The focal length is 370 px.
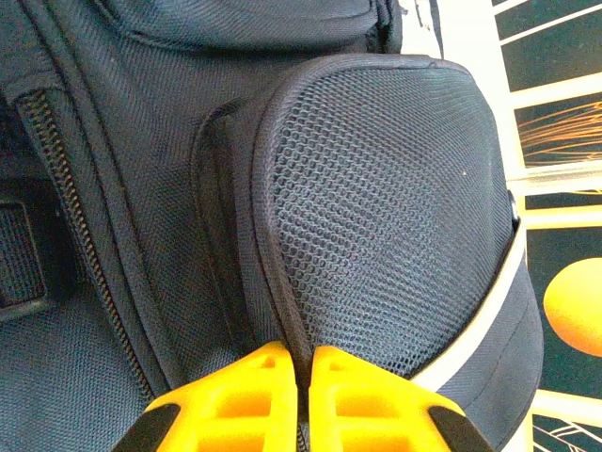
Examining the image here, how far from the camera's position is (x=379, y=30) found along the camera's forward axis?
16.5cm

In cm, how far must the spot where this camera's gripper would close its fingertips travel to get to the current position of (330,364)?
1.5

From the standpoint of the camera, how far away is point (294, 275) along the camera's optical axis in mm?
92

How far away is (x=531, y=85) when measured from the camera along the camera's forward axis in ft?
1.84

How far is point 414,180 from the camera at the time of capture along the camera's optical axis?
0.13m

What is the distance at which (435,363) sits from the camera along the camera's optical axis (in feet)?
0.39

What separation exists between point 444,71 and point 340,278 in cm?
11.2

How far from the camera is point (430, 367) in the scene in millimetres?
116

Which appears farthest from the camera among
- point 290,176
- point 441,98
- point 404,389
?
point 441,98

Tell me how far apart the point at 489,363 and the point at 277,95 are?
14.1 centimetres

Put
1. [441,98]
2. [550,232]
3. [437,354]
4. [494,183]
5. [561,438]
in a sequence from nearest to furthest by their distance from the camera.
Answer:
[437,354], [441,98], [494,183], [561,438], [550,232]

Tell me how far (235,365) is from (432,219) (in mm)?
86

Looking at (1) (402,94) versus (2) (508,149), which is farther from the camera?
(2) (508,149)

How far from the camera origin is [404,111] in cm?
13.0

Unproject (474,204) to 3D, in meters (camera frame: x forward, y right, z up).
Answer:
(0.155, 0.073, 0.010)

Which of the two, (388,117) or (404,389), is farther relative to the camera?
(388,117)

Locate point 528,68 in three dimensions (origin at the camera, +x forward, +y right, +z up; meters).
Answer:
(0.533, 0.331, 0.231)

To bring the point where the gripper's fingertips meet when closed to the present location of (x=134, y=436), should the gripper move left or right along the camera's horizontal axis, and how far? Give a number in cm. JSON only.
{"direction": "left", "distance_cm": 2.6}

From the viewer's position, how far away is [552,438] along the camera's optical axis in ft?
2.07

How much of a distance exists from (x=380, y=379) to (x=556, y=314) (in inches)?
30.90

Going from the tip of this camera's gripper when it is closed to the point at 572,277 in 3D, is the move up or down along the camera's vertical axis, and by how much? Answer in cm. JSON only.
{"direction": "down", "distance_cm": 5.9}

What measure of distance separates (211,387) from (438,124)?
0.405 ft

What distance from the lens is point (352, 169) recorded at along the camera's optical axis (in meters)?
0.11

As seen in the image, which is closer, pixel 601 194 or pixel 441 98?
pixel 441 98

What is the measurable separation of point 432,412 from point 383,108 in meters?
0.09

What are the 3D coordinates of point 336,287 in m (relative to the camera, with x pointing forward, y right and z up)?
(0.098, 0.010, -0.016)

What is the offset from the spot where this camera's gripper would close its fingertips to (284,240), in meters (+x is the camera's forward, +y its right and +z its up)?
(-0.003, -0.005, 0.031)
